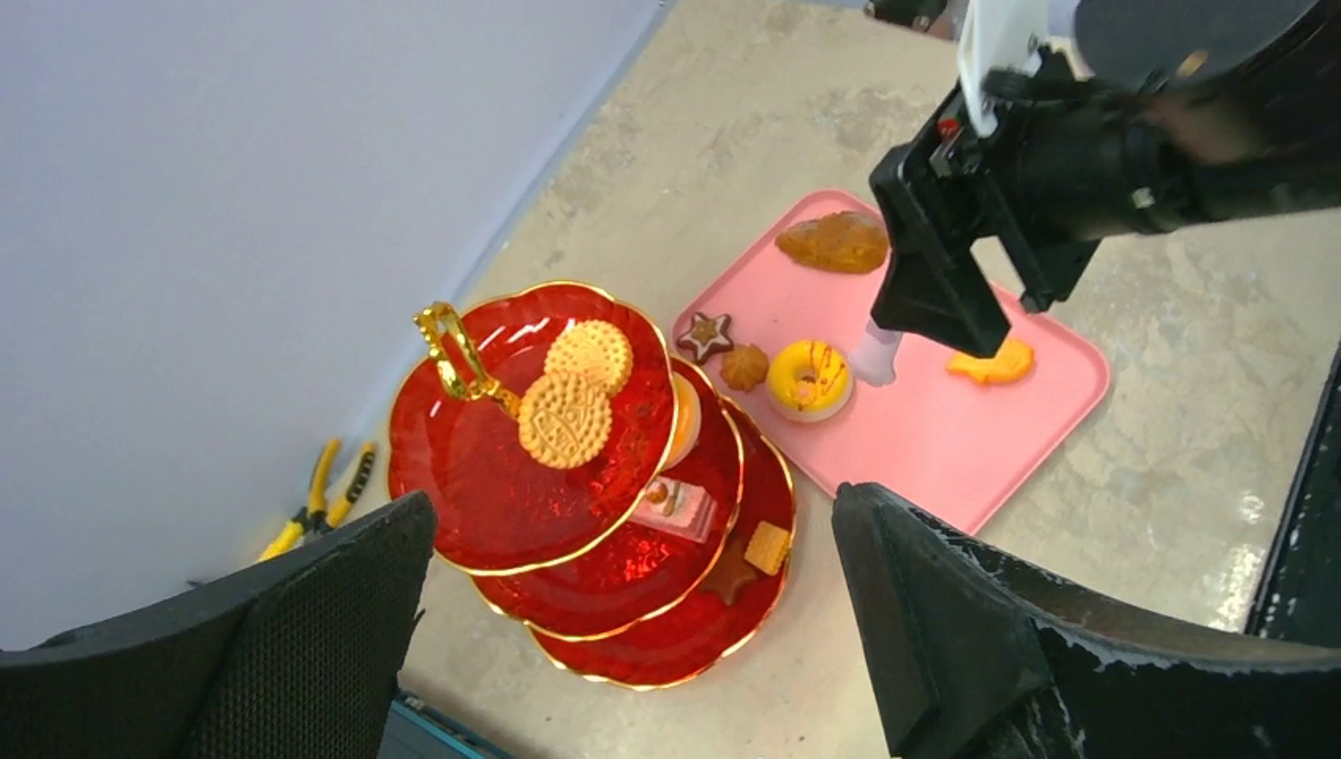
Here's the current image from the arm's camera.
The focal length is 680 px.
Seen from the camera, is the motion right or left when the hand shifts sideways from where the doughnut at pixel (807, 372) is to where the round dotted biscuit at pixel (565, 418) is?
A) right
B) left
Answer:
B
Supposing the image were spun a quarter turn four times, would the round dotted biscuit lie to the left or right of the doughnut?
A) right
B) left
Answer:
B
